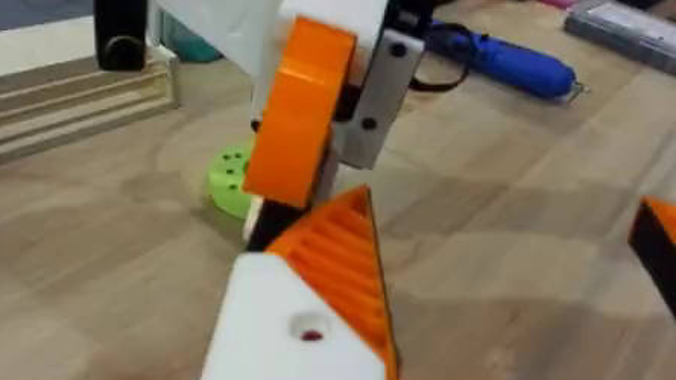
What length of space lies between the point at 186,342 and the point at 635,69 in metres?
0.706

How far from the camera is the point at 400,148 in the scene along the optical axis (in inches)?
20.51

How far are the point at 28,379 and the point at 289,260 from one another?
247mm

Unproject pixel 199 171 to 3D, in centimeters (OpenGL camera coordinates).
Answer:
(-11.2, 1.5, -46.0)

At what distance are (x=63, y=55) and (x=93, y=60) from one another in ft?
0.074

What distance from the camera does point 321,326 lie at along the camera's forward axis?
0.110 metres

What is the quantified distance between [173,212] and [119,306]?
0.298ft

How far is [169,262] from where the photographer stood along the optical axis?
37.8 cm

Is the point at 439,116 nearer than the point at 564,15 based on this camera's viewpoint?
Yes

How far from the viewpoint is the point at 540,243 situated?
0.432m

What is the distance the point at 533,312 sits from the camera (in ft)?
1.229

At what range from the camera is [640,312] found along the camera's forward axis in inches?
15.15

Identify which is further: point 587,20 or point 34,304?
point 587,20

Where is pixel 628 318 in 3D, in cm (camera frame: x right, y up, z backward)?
(20.7, -9.1, -37.8)

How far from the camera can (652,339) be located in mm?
366

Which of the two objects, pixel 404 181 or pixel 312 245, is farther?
pixel 404 181

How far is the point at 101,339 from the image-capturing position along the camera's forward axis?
12.83 inches

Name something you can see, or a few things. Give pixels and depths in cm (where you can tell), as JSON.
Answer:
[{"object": "holder", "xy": [61, 104], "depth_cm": 47.4}, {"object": "wedge", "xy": [296, 111]}]
